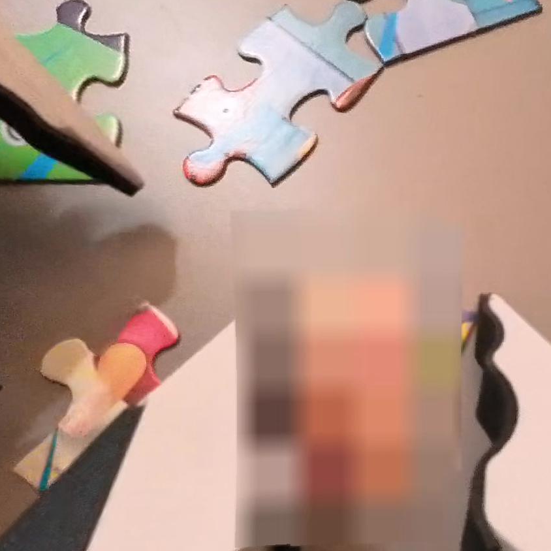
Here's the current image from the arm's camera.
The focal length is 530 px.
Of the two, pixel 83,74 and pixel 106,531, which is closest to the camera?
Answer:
pixel 106,531
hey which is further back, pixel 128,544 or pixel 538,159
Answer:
pixel 538,159
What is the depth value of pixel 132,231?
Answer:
18.1 cm
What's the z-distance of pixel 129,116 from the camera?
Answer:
19.9 cm
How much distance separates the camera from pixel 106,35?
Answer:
21.2 cm
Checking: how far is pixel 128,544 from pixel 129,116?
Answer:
15.7 cm
